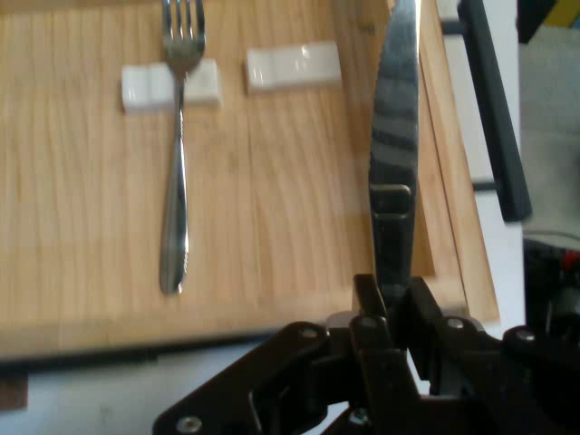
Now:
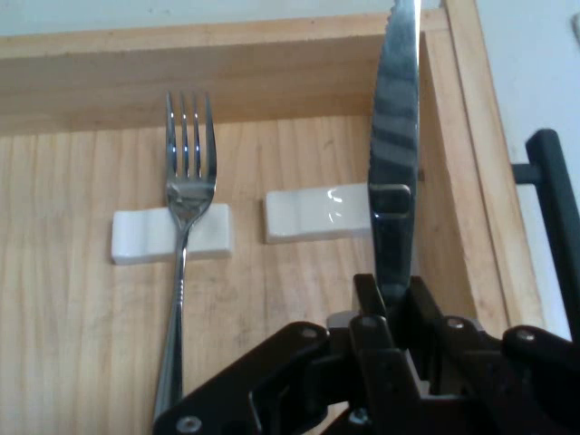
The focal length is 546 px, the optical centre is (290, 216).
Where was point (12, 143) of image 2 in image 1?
[31, 21]
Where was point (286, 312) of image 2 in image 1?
[267, 152]
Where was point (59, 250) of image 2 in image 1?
[77, 105]
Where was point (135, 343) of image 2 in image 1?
[145, 174]
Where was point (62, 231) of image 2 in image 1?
[79, 90]
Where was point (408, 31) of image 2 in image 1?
moved
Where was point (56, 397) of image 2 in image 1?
[84, 215]
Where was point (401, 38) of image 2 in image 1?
moved
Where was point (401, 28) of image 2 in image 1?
moved
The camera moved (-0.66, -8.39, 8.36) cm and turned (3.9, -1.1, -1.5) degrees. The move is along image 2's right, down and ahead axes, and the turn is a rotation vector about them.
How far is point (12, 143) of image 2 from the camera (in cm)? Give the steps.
In image 1: (31, 21)
Lens distortion: small
Without the rotation = (31, 21) rotated by (-3.9, 1.1, 1.5) degrees = (54, 57)
Disparity in y = 57 - 143 = -86 px
Pixels from centre = 57 - 216 = -159 px
Depth = (focal length × move down - pixels from centre × move ahead) / disparity = (546 × (-8.39) - (-159) × 8.36) / (-86) = (-4580.94 - (-1329.24)) / (-86) = -3251.7 / (-86) = 37.8 cm
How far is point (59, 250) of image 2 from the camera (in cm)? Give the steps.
In image 1: (77, 105)
Lens distortion: small
Without the rotation = (77, 105) rotated by (-3.9, 1.1, 1.5) degrees = (94, 139)
Disparity in y = 139 - 250 = -111 px
Pixels from centre = 139 - 216 = -77 px
Depth = (focal length × move down - pixels from centre × move ahead) / disparity = (546 × (-8.39) - (-77) × 8.36) / (-111) = (-4580.94 - (-643.72)) / (-111) = -3937.22 / (-111) = 35.5 cm
